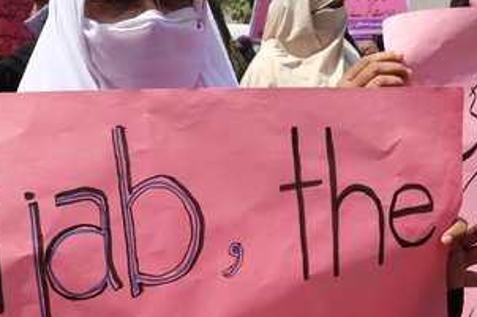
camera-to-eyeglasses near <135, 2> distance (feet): 5.6
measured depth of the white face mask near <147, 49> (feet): 5.5
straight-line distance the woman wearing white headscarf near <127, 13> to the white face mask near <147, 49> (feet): 0.2
